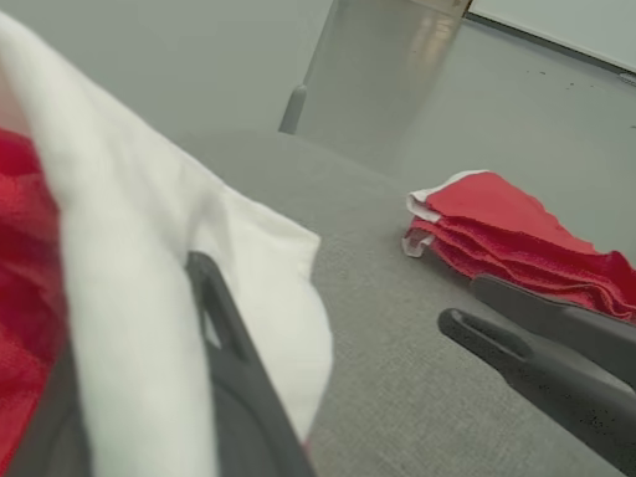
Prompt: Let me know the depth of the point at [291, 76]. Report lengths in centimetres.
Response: 113.6 centimetres

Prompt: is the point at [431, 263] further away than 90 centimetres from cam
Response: no

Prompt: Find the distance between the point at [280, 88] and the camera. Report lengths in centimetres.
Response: 113.1 centimetres

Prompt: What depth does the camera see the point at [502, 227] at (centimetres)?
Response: 44.8 centimetres

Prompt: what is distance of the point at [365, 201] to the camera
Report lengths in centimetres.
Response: 52.6 centimetres

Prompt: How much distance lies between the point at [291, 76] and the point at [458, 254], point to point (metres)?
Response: 0.755 metres

